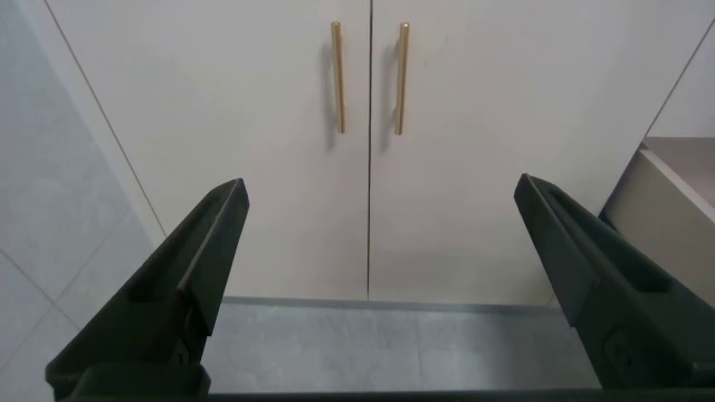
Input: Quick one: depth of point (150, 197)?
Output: 62.7 centimetres
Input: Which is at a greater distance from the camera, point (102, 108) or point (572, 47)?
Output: point (102, 108)
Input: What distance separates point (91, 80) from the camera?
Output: 49.2 centimetres
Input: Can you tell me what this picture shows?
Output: A dark two-fingered gripper is in front of a pale cabinet with two closed doors and gold-coloured handles, with what looks like an open drawer on the right.
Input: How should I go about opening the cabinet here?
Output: Grip a vertical handle and pull gently.
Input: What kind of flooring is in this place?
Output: The floor is grey and looks tiled.
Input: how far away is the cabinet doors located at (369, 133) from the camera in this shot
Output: 55.9 centimetres
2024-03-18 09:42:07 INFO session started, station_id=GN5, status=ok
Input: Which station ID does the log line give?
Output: The log line gives the station ID as GN5.
